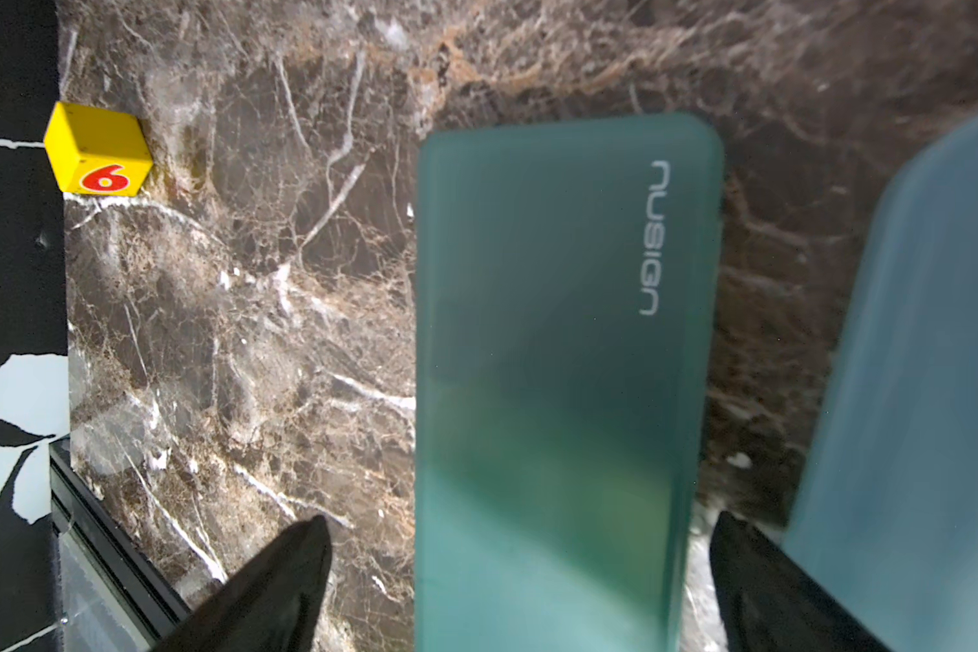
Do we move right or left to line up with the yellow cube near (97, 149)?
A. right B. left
B. left
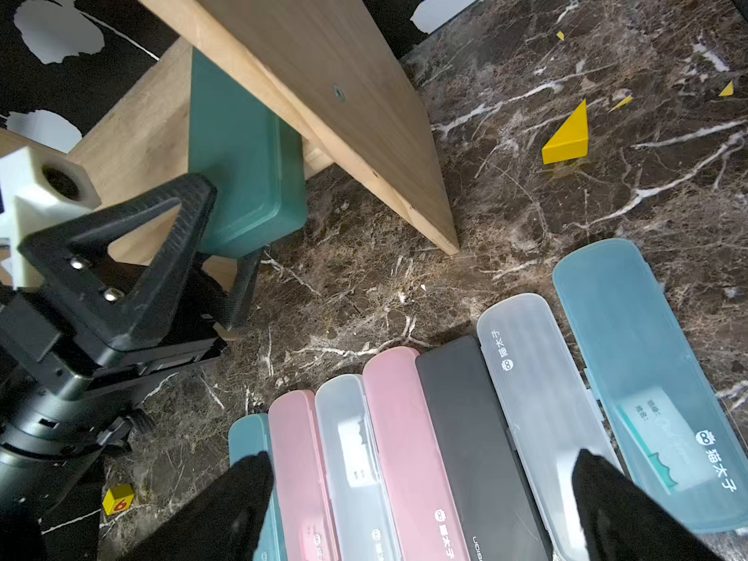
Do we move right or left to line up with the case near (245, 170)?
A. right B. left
B. left
